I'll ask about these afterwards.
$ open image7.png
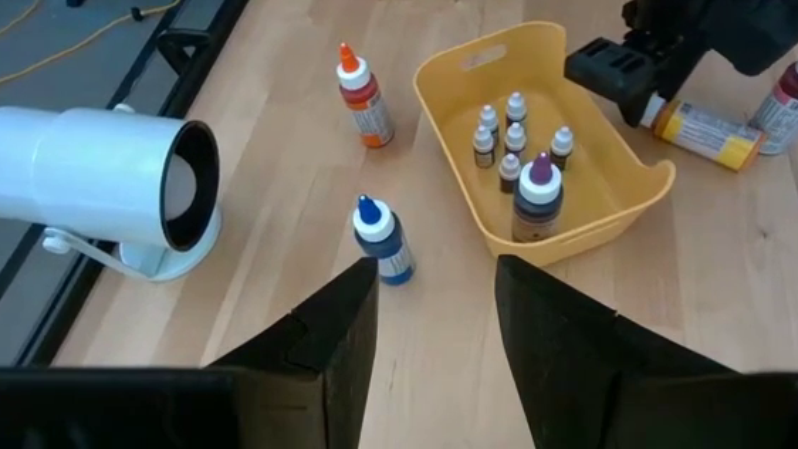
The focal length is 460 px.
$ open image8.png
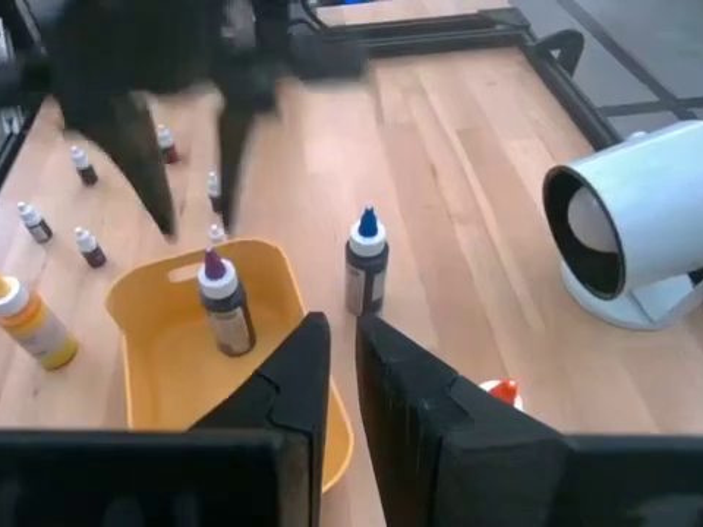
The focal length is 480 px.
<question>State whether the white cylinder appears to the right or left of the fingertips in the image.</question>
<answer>Right</answer>
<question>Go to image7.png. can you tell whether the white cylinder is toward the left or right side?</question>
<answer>Left</answer>
